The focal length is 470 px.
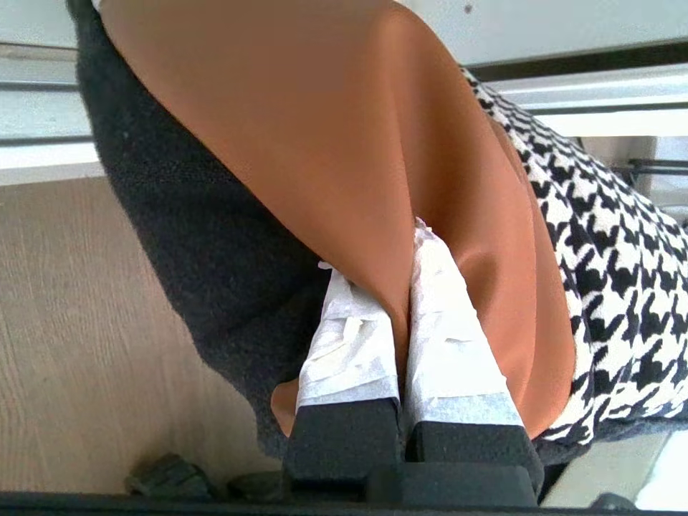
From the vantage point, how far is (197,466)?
602 mm

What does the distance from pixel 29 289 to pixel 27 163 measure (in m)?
0.14

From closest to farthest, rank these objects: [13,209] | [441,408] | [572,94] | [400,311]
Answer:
1. [441,408]
2. [400,311]
3. [13,209]
4. [572,94]

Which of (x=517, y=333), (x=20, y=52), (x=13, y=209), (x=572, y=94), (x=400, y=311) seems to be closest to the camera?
(x=400, y=311)

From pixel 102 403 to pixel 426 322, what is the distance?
53.2 centimetres

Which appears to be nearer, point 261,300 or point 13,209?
point 261,300

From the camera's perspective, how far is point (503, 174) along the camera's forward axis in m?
0.14

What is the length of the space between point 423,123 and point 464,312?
61mm

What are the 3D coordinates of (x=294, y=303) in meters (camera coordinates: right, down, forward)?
(-0.014, 0.013, 0.134)

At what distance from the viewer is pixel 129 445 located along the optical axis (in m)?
0.56

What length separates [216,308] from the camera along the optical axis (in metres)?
0.14

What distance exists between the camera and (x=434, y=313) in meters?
0.11

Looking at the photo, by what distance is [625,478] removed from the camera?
5.037ft

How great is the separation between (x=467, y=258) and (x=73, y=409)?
0.52 metres

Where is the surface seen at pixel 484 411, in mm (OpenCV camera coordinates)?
(26, 28, 85)

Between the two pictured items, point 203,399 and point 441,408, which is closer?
point 441,408

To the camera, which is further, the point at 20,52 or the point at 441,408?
the point at 20,52

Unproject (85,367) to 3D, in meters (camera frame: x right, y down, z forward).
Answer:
(-0.280, 0.119, 0.503)

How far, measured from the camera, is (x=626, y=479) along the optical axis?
1526 mm

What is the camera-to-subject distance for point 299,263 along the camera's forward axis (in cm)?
13.1

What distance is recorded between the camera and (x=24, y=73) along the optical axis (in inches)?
12.84

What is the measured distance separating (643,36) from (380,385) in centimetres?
56.3

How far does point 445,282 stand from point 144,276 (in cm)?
49.1
